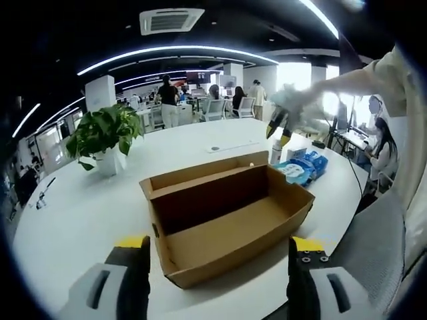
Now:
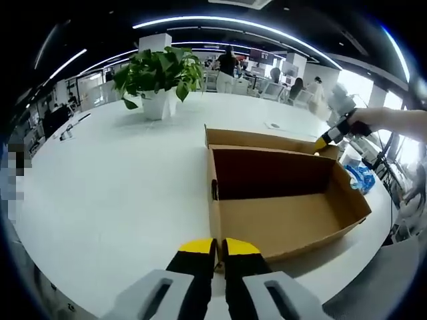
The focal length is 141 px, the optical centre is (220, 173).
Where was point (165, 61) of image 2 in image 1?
[103, 123]
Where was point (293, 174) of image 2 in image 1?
[228, 194]
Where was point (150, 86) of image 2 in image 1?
[97, 148]
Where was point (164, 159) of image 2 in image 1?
[125, 212]
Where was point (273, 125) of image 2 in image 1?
[214, 148]
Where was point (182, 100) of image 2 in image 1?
[126, 154]
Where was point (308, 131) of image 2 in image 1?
[250, 140]
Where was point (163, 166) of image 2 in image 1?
[126, 218]
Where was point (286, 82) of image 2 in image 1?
[227, 94]
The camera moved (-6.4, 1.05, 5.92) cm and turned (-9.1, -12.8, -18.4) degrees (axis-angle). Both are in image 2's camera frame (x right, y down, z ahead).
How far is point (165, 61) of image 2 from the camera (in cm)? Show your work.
In image 1: (103, 123)
Lens distortion: too large to triangulate
Depth ≈ 28.9 cm
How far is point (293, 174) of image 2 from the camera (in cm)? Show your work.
In image 1: (228, 194)
Lens distortion: too large to triangulate
Depth ≈ 24.7 cm
